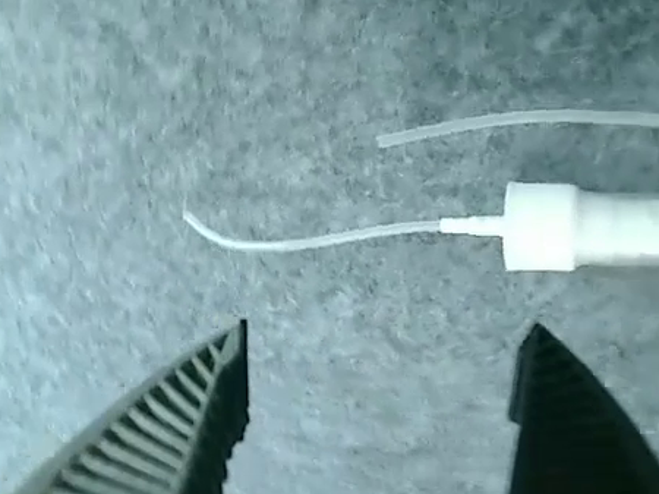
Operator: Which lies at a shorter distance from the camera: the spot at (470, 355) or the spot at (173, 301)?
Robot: spot at (470, 355)
